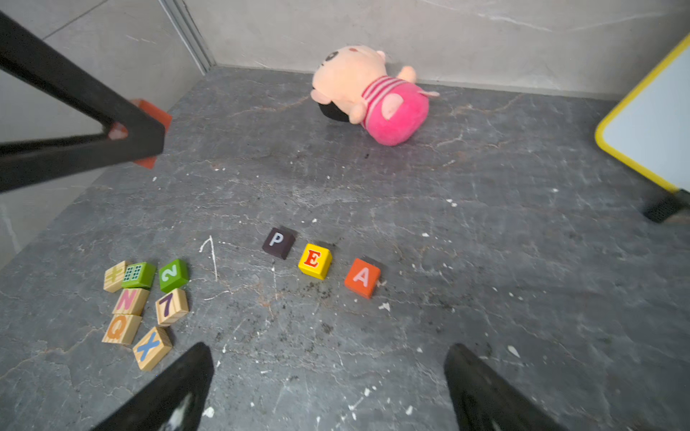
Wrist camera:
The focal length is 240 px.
What is the remaining forward travel for the fingers to reach the green cube @ <173, 276>?
0.178 m
Along the approach direction, how far must the gripper still advance to reach the orange block @ <362, 277>?
0.138 m
For this frame, decide whether the end effector is aligned with the orange block @ <362, 277> to within 0.047 m. True or false?
False
Which way is the green cube @ <173, 276> from the gripper, left or right?
Left
